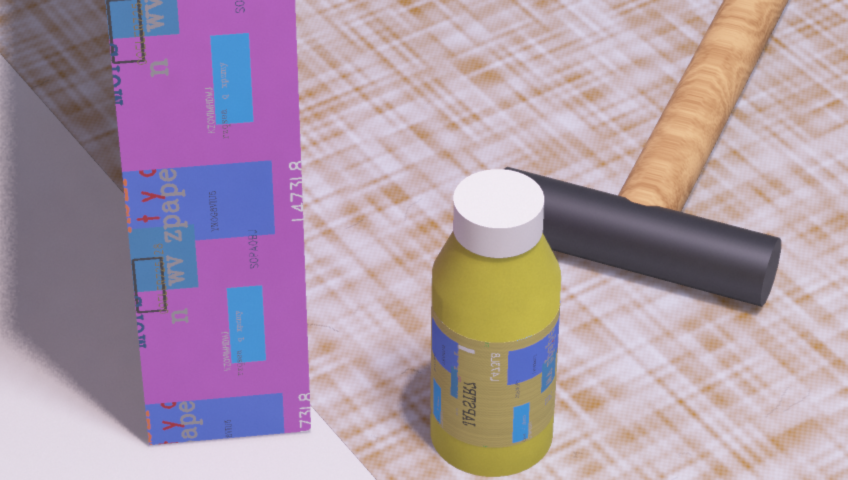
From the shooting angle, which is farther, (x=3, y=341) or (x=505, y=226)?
(x=3, y=341)

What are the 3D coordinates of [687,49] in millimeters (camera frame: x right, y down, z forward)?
(112, -81, 1086)

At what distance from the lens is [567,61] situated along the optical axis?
1.079 m

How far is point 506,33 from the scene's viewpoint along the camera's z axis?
1.094 metres

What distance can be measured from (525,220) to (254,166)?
3.56 inches

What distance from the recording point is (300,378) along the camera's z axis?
0.896 m

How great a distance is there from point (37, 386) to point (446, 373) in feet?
0.525

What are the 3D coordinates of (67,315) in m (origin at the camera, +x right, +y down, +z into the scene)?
(-0.135, 0.029, 0.961)

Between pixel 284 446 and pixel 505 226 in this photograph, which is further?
pixel 284 446

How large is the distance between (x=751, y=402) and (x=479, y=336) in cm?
12.7

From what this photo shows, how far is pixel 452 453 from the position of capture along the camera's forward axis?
2.947 feet

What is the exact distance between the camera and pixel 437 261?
33.94 inches

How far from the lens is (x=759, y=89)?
1.065 meters

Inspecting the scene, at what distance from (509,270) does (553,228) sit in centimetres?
13.2

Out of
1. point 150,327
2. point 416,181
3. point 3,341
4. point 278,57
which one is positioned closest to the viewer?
point 278,57

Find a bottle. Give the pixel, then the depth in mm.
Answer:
(494, 329), 851 mm

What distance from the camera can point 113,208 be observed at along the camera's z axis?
1.007m

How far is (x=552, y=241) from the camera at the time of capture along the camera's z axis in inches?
38.40
